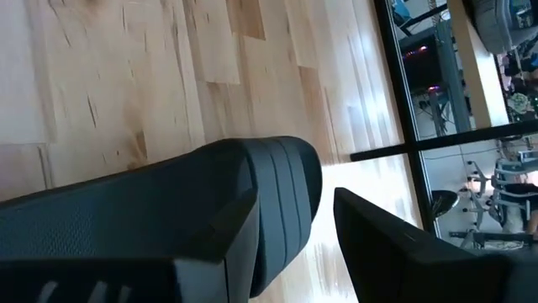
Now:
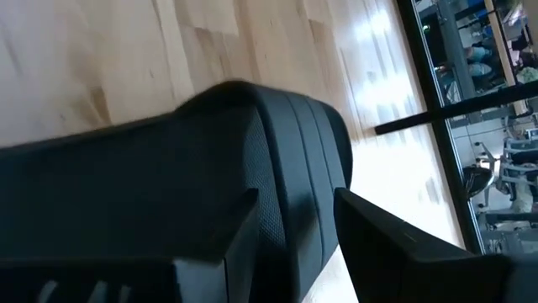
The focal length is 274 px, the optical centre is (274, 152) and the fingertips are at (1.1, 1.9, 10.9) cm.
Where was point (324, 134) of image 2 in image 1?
[295, 170]
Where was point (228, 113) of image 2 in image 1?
[227, 153]
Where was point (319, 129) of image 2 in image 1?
[291, 166]
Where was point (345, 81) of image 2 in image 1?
[326, 114]
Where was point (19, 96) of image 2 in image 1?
[93, 139]
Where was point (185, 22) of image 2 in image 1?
[200, 78]
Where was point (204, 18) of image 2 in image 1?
[214, 73]
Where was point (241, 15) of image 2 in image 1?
[243, 67]
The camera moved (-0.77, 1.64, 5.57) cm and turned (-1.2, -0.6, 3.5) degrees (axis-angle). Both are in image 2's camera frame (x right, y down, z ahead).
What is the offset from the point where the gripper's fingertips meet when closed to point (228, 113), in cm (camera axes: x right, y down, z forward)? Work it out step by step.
Match in image 1: (227, 153)
Lens distortion: small
Corrected for the turn = (227, 153) rotated by (1.2, 0.6, -3.5) degrees = (230, 150)
Disparity in y = 150 − 113 = 37 px
Pixels from centre = 150 − 152 = -2 px
Depth = (focal length × move down − pixels from centre × move ahead) ÷ disparity = (274 × 1.64 − (-2) × 5.57) ÷ 37 = (449.36 − (-11.14)) ÷ 37 = 460.5 ÷ 37 = 12.4 cm
Right of the camera = (x − centre x) × depth ÷ focal length = (228 − 274) × 12.4 ÷ 274 = -2.1 cm
Down from the camera = (y − centre y) × depth ÷ focal length = (113 − 152) × 12.4 ÷ 274 = -1.8 cm
Offset = (right, down, depth) − fingertips = (-2.1, -1.8, 12.4) − (1.1, 1.9, 10.9) = (-3.2, -3.7, 1.5) cm
Would the fingertips close on that exact spot? no
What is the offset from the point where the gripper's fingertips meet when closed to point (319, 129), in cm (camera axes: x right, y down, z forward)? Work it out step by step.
Match in image 1: (291, 166)
Lens distortion: small
Corrected for the turn = (291, 166) rotated by (1.2, 0.6, -3.5) degrees = (295, 159)
Disparity in y = 159 − 129 = 30 px
Pixels from centre = 159 − 152 = 7 px
Depth = (focal length × move down − pixels from centre × move ahead) ÷ disparity = (274 × 1.64 − 7 × 5.57) ÷ 30 = (449.36 − 38.99) ÷ 30 = 410.37 ÷ 30 = 13.7 cm
Right of the camera = (x − centre x) × depth ÷ focal length = (319 − 274) × 13.7 ÷ 274 = 2.2 cm
Down from the camera = (y − centre y) × depth ÷ focal length = (129 − 152) × 13.7 ÷ 274 = -1.1 cm
Offset = (right, down, depth) − fingertips = (2.2, -1.1, 13.7) − (1.1, 1.9, 10.9) = (1.1, -3.0, 2.8) cm
Would the fingertips close on that exact spot? no
